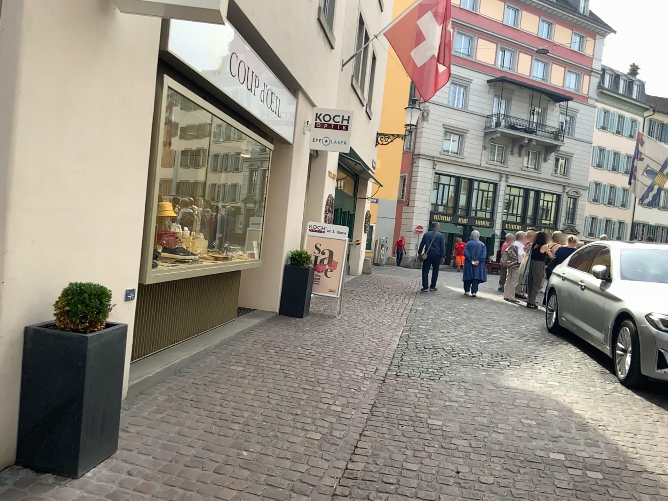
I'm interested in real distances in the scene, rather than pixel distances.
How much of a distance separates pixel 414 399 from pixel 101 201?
2789mm

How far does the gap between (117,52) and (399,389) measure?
10.9ft

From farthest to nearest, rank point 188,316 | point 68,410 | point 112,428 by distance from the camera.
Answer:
point 188,316 > point 112,428 > point 68,410

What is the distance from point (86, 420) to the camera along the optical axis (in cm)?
265

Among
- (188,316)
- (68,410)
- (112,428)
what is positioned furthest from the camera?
(188,316)

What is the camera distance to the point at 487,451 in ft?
11.3

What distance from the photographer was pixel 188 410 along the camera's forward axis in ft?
12.1

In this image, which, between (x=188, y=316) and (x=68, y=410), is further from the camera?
(x=188, y=316)

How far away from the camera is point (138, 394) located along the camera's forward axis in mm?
3836

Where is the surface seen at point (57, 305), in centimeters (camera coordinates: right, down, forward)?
(-137, 27, 280)

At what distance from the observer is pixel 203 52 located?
4605 mm

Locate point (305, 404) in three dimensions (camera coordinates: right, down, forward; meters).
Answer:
(-0.17, 1.14, 4.10)

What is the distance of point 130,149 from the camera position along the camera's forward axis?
347cm

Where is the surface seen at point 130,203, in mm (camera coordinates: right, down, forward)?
(-1270, -303, 3555)

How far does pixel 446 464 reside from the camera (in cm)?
323

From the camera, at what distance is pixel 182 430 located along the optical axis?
335 centimetres

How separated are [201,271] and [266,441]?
1.83 metres

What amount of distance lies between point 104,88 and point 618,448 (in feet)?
12.7

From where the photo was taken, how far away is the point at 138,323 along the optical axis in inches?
169

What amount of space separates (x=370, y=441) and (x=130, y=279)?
1.87 meters

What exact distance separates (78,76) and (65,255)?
3.10 feet

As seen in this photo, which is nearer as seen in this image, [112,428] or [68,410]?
[68,410]
